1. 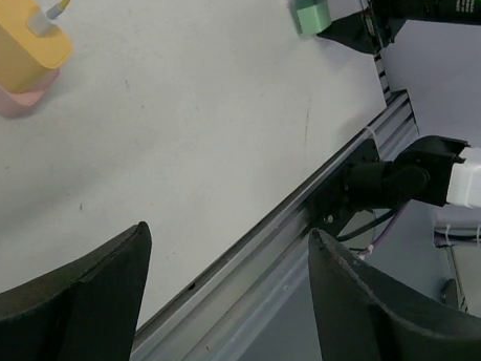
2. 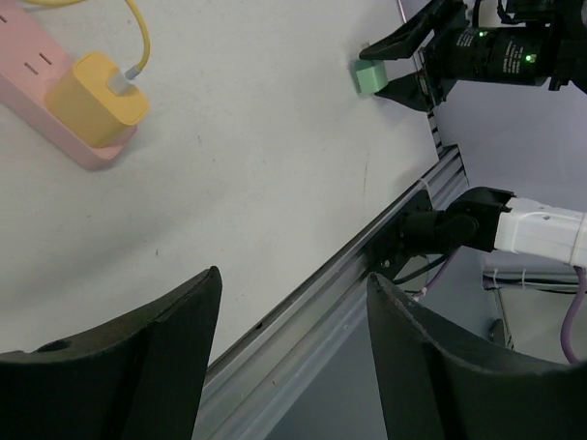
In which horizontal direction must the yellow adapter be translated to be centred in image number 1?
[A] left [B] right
[B] right
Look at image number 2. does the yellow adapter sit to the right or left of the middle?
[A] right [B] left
[B] left
